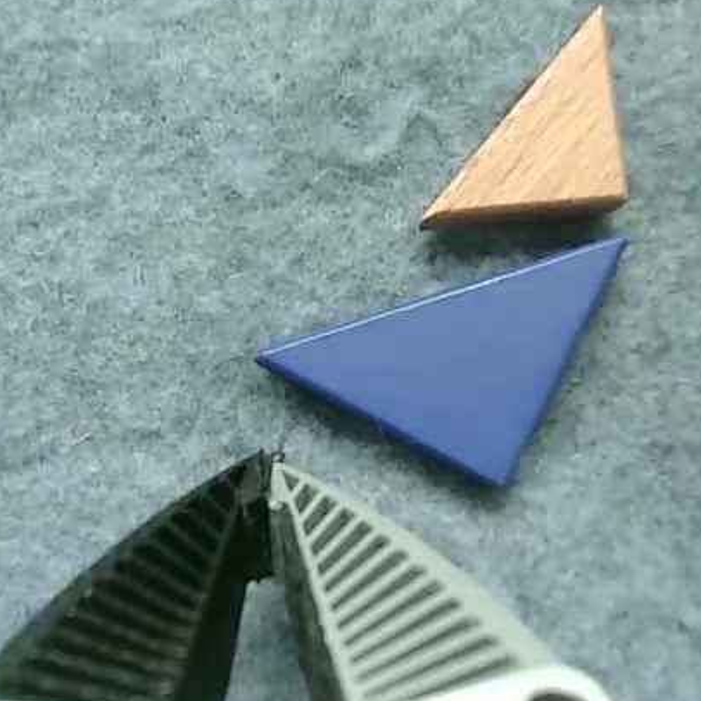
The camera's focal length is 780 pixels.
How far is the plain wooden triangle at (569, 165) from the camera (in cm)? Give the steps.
True size ≈ 2.4 cm
Edges: (508, 114), (617, 206)
Size in the image = √((617 − 508)² + (206 − 114)²) = 143 px
Distance = focal length × true size ÷ size in the image = 780 × 2.4 ÷ 143 = 13.1 cm
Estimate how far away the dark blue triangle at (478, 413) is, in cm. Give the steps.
True size ≈ 3.3 cm
Edges: (439, 294), (502, 486)
Size in the image = √((502 − 439)² + (486 − 294)²) = 202 px
Distance = focal length × true size ÷ size in the image = 780 × 3.3 ÷ 202 = 12.7 cm
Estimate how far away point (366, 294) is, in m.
0.141
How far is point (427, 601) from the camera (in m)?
0.091
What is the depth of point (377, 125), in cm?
14.4
